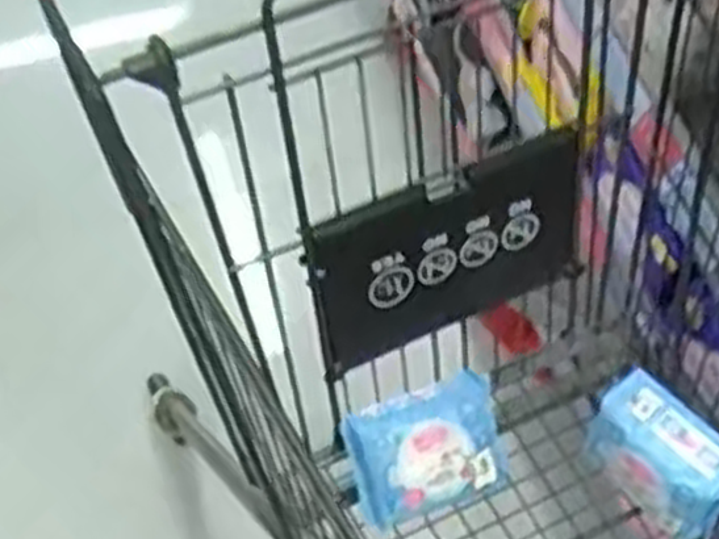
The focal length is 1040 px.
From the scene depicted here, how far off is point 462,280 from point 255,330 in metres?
0.178

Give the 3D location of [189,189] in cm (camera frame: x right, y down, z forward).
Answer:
(-11.2, -5.2, 68.4)

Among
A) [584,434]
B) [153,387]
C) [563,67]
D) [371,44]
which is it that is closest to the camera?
[371,44]

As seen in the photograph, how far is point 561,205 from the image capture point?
0.852 metres

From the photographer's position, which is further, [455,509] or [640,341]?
[640,341]

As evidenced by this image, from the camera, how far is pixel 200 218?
2.303ft

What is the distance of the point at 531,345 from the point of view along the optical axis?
98.3 centimetres

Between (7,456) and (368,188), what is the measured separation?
32.72 inches

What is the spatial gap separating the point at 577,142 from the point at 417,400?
0.259 meters

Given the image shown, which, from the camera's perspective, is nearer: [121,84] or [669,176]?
[121,84]

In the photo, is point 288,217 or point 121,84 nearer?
point 121,84

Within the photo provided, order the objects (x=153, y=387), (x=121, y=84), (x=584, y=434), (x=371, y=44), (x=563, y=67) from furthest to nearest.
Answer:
(x=153, y=387) → (x=584, y=434) → (x=563, y=67) → (x=371, y=44) → (x=121, y=84)

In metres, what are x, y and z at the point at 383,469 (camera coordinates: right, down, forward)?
(0.019, 0.163, 0.856)

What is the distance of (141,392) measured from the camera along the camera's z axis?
134.9 cm

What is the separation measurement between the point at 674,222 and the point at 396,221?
10.96 inches

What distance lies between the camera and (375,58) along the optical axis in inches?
27.18

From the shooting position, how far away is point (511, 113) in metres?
0.769

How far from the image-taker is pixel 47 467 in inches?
53.30

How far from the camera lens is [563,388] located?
1.029 m

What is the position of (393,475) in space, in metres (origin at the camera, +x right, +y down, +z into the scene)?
(0.028, 0.167, 0.856)

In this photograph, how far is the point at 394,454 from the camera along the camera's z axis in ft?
2.808

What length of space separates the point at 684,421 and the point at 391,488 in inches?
9.65

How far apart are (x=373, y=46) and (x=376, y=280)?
0.194 meters
